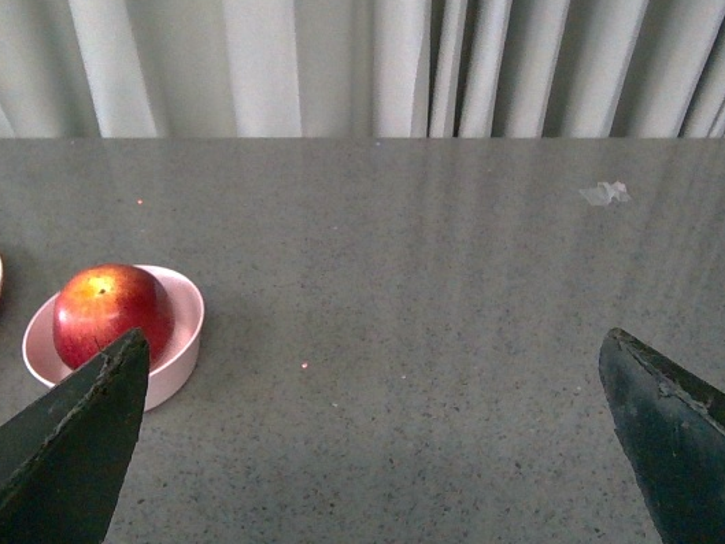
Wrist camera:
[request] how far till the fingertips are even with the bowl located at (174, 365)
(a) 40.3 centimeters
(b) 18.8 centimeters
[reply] (b) 18.8 centimeters
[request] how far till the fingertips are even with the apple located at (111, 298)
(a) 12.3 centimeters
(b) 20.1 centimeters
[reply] (b) 20.1 centimeters
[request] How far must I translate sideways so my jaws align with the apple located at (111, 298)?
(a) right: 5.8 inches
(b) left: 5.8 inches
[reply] (b) left: 5.8 inches
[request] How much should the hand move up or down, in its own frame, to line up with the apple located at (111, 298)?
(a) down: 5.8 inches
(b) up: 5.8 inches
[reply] (a) down: 5.8 inches
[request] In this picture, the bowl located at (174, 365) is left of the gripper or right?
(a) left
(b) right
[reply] (a) left
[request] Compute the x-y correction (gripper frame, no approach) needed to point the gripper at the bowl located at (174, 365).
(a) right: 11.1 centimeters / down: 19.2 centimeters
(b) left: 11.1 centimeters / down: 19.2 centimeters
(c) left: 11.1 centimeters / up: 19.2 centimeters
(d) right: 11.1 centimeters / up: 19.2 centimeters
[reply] (b) left: 11.1 centimeters / down: 19.2 centimeters
